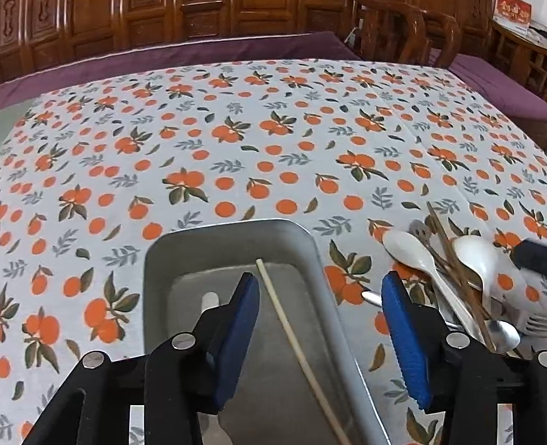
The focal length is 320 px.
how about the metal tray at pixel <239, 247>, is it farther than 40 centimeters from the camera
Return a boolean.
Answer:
False
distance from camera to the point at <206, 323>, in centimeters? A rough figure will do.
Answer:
9 centimeters
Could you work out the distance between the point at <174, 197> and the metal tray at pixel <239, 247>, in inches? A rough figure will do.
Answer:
5 inches
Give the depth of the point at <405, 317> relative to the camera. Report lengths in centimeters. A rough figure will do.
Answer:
9 centimeters
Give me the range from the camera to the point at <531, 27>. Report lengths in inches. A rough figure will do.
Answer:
43 inches
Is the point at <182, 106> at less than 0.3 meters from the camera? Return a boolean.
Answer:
False
